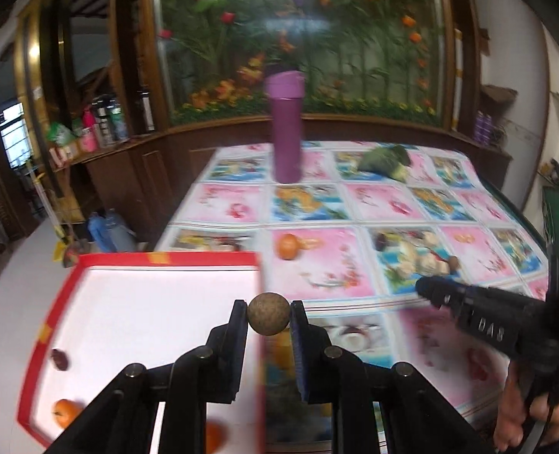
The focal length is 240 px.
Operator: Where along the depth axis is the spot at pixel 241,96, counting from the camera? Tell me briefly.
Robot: It's 118 cm away.
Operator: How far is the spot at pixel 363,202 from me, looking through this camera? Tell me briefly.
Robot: Approximately 41 cm.
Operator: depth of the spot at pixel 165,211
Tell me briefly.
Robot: Somewhere near 147 cm.
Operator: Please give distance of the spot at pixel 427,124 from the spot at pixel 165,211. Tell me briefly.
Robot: About 181 cm, straight-line.
